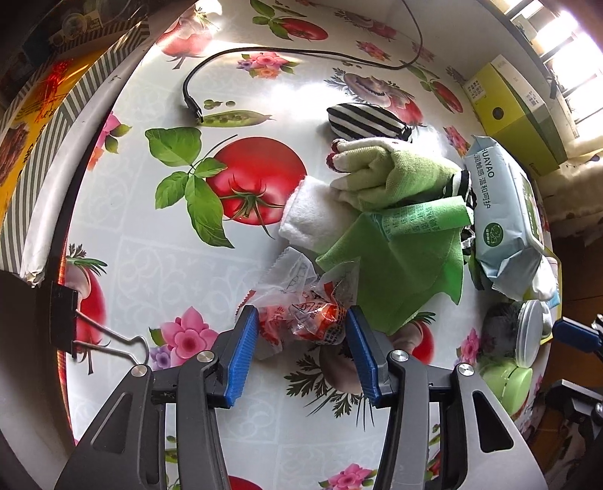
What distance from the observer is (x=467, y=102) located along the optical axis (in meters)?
0.28

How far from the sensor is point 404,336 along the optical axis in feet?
0.51

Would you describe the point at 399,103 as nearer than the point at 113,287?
No

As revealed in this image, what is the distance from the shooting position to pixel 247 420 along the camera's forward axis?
0.12 m

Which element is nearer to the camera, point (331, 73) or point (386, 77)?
point (331, 73)

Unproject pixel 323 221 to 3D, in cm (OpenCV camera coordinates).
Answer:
(1.3, -1.7, 12.7)

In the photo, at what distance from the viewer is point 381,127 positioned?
151mm

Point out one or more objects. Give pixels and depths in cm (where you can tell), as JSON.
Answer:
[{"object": "crinkled clear snack packet", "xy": [302, 313]}, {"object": "green cloth", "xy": [407, 271], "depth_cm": 11.8}, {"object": "tabletop", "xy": [151, 264], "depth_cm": 12.2}]

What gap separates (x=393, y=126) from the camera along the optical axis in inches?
5.88

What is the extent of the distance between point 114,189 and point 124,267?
57 millimetres

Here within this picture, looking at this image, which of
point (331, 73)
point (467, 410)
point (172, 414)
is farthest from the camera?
point (331, 73)

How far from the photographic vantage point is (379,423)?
138 mm

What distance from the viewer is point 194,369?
6.9 centimetres

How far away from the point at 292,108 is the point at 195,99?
82 millimetres

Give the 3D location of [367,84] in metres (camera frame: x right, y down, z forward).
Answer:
(0.074, -0.185, 0.196)

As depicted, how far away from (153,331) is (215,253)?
6.5 cm

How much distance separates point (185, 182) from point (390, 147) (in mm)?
124

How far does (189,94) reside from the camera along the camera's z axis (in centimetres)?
14.3
